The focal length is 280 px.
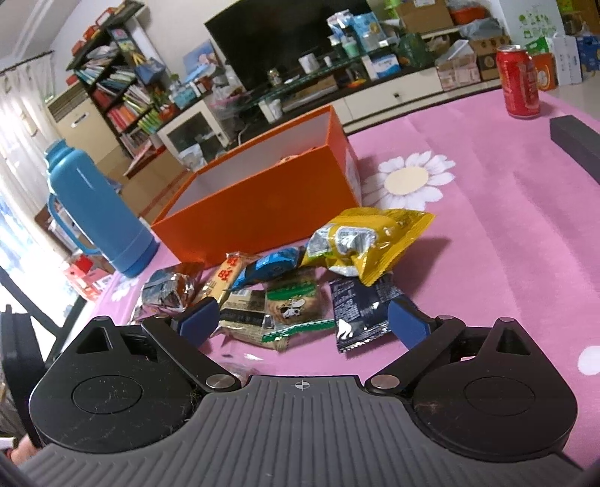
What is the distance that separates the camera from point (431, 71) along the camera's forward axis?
1242 mm

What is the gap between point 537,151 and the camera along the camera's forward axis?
0.254 m

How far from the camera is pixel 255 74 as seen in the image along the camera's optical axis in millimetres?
1668

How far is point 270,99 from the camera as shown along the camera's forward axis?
1586 mm

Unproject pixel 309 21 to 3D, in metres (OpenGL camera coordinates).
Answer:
(0.023, 1.341, -1.385)

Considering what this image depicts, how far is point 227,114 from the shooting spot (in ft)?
5.517

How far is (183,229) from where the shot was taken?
0.357 metres

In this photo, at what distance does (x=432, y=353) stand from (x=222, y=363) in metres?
0.242

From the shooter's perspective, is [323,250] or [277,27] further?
[277,27]

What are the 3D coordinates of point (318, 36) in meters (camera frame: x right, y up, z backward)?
(0.077, 1.256, -1.449)

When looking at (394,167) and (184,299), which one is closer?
(184,299)

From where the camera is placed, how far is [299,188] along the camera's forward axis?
300 millimetres

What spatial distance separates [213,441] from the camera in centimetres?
4.1

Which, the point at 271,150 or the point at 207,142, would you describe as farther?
the point at 207,142

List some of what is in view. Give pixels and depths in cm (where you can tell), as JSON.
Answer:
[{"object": "yellow bag", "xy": [371, 240], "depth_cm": 20.6}, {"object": "open orange box", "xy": [263, 202], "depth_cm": 31.7}, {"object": "red can", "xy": [519, 86], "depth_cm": 28.1}, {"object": "blue thermos", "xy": [90, 210], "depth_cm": 47.3}, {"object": "dark flat case", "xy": [578, 139]}, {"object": "dark blue packet", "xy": [360, 311], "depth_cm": 20.9}]

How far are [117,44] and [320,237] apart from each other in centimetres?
250.7

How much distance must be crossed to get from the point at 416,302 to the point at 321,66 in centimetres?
163.2

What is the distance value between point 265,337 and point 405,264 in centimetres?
14.1
